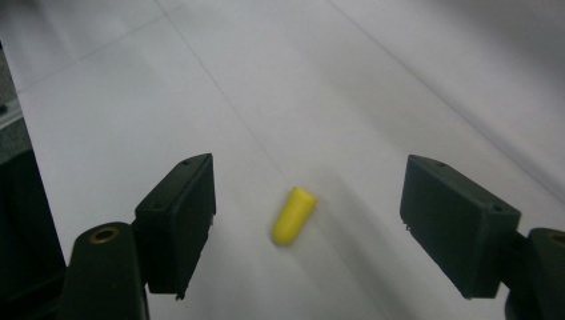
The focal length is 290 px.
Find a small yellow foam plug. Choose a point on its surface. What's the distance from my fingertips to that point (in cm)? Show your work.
Where the fingertips would meet: pixel (304, 176), depth ~ 11.2 cm
Small yellow foam plug: pixel (300, 202), depth ~ 12.5 cm
Forward = object depth - fingertip depth = 12.5 - 11.2 = 1.3 cm
Right of the fingertips ~ -0.1 cm
Down from the fingertips ~ 1.2 cm
Total distance = sqrt(forward**2 + right**2 + down**2) = sqrt(1.3**2 + (-0.1)**2 + 1.2**2) = 1.8 cm
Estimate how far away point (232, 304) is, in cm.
12.3
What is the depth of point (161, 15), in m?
0.198
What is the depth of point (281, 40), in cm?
17.9
